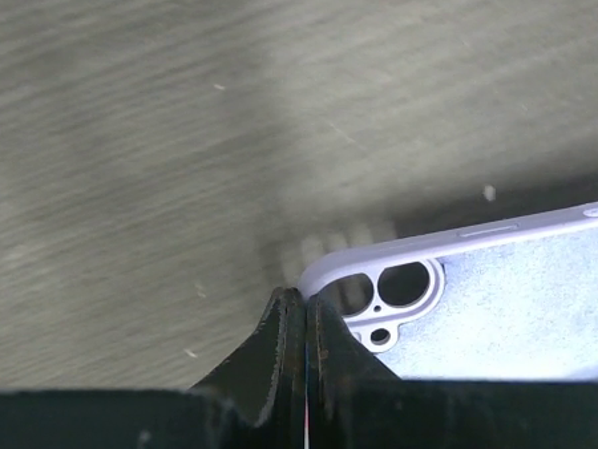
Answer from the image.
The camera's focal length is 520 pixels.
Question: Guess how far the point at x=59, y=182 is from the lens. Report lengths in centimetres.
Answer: The point at x=59, y=182 sits 15 centimetres from the camera.

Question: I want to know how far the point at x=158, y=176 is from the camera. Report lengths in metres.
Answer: The z-distance from the camera to the point at x=158, y=176 is 0.15 metres.

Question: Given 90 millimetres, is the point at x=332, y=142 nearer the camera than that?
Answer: Nope

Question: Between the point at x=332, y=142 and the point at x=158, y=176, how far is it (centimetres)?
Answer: Between the point at x=158, y=176 and the point at x=332, y=142, the distance is 5 centimetres.

